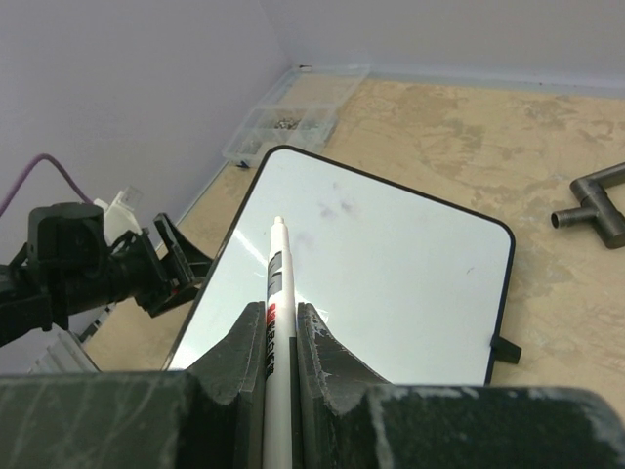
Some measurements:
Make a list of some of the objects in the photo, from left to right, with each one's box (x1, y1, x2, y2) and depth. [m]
1. whiteboard: [169, 147, 515, 385]; 0.443 m
2. clear plastic box: [223, 66, 369, 167]; 0.800 m

